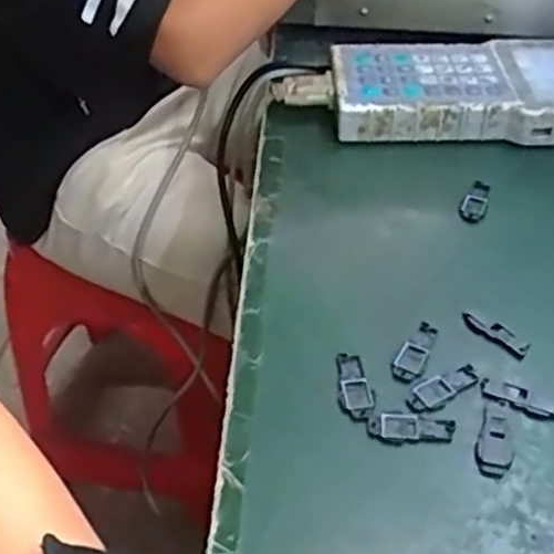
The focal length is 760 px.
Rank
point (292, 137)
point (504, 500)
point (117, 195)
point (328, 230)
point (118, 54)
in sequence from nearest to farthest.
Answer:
point (504, 500) < point (328, 230) < point (292, 137) < point (118, 54) < point (117, 195)

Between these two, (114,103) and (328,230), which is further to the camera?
(114,103)

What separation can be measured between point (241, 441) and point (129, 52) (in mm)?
348

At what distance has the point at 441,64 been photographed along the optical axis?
1.791 feet

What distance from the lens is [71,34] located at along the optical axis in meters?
0.61

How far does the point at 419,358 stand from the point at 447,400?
0.03 metres

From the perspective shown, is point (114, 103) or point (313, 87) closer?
point (313, 87)

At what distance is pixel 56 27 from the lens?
24.10 inches

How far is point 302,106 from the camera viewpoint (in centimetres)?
54.3

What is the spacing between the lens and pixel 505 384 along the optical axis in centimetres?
37.1

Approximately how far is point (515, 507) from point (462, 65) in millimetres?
334

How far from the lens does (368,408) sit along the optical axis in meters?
0.36

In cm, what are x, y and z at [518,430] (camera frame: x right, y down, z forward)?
(11.3, 7.2, 35.4)

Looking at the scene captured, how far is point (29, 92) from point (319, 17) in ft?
0.88

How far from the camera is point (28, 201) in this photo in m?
0.80

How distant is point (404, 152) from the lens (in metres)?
0.53

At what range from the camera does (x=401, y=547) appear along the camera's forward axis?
322mm

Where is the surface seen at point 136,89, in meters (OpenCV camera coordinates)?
(-0.110, -0.147, 0.605)

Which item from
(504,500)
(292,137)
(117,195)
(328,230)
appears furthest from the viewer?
(117,195)

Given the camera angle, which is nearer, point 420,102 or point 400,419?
point 400,419

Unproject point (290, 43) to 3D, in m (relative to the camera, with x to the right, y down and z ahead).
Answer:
(0.011, -0.192, 0.628)

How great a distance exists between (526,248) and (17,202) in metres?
0.55

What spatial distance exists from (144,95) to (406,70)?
20.6 centimetres
